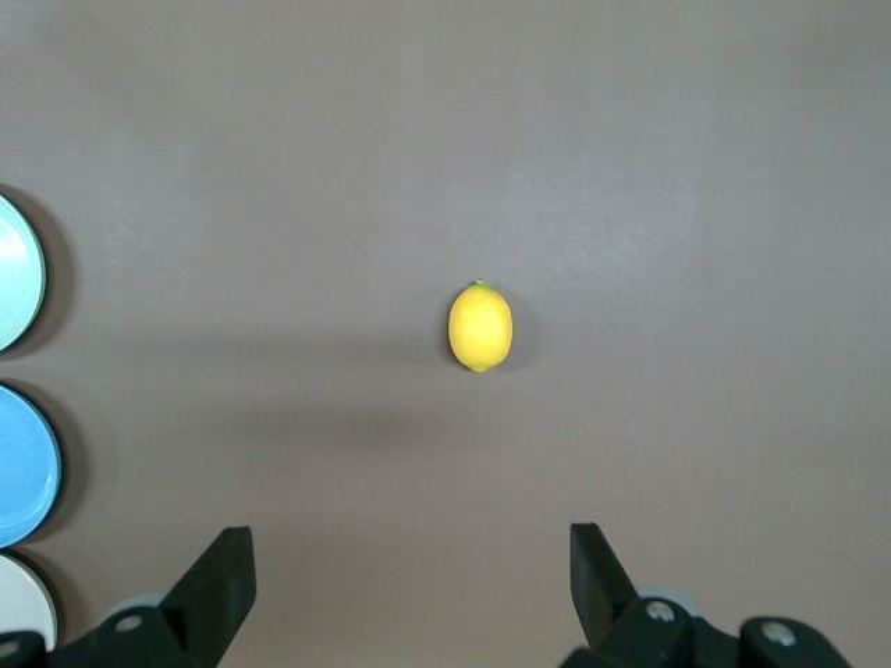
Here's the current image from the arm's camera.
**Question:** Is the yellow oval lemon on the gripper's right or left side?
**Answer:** right

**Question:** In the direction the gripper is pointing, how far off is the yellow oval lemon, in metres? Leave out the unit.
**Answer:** 0.357

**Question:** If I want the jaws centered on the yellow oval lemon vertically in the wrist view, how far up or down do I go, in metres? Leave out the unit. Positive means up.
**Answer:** 0.028

